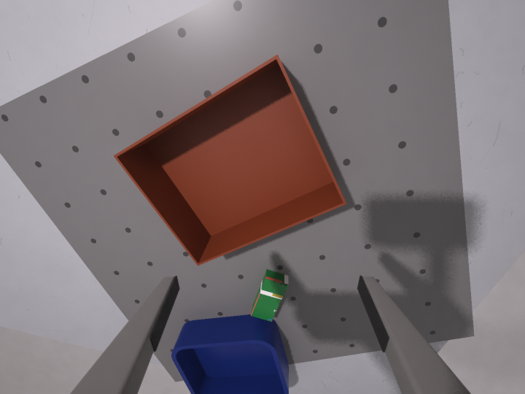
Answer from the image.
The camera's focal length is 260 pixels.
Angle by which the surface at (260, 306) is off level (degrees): 0
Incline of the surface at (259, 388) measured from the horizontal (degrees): 90
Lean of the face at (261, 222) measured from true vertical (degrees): 0
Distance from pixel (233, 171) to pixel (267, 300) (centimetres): 13.9
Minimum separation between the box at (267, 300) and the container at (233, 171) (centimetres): 5.8
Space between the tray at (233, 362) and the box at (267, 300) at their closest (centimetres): 0.9
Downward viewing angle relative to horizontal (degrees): 65
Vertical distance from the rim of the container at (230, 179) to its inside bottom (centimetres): 4.2
